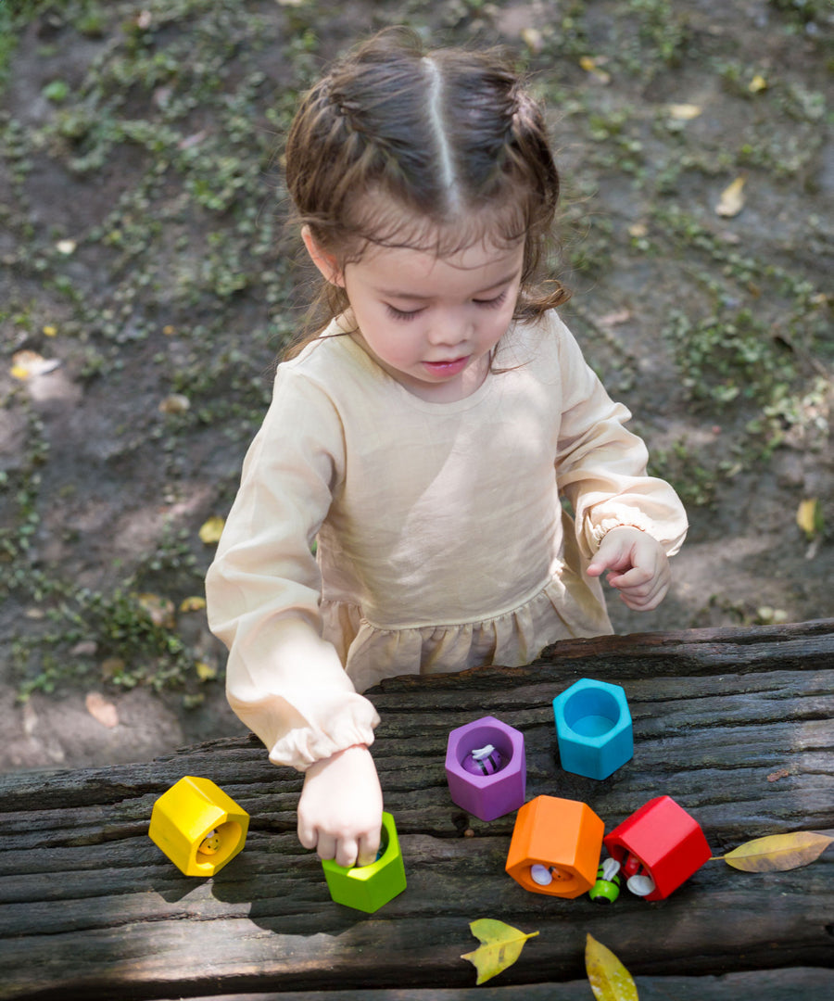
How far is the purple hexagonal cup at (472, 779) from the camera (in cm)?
154.2
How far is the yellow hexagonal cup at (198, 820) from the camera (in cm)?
154.0
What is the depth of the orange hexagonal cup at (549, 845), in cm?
143.0
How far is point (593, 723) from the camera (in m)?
1.594
